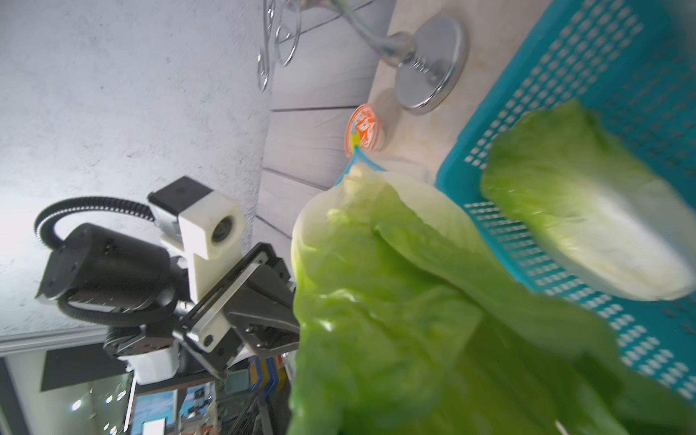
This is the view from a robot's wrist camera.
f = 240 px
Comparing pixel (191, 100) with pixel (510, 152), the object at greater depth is pixel (191, 100).
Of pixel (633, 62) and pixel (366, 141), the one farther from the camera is pixel (366, 141).
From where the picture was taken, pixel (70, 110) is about 42.8 cm away.
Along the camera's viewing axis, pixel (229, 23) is 46.8 cm out.
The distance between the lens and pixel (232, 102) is 52.6 cm.
